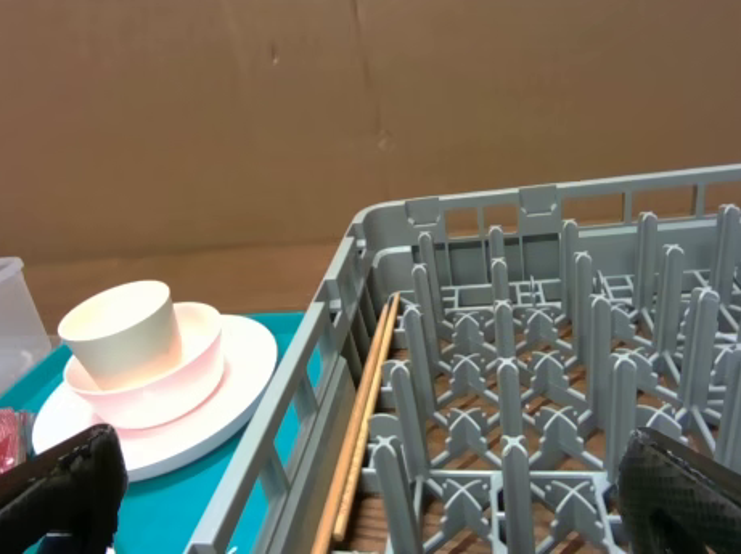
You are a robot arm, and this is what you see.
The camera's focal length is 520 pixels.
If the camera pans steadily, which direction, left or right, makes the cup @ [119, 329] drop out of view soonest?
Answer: right
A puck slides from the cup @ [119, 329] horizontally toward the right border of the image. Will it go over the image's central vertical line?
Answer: yes
